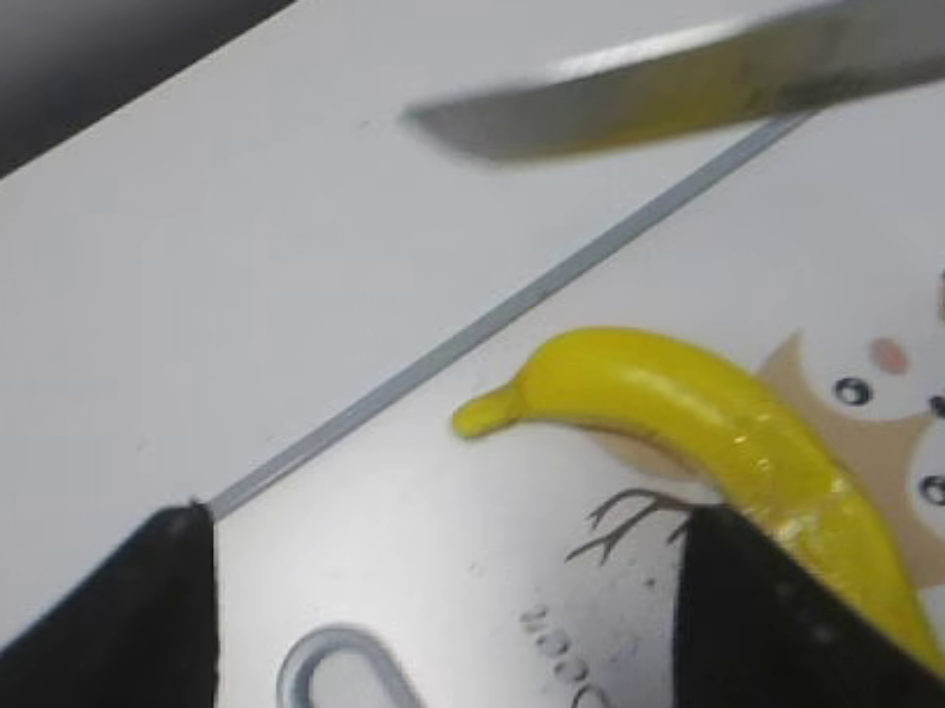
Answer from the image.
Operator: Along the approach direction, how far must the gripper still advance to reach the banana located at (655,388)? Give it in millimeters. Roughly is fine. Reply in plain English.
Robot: About 218 millimetres, forward only.
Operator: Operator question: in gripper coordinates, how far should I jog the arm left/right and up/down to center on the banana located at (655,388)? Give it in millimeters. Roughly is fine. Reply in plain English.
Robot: Move 68 millimetres right and 79 millimetres down.
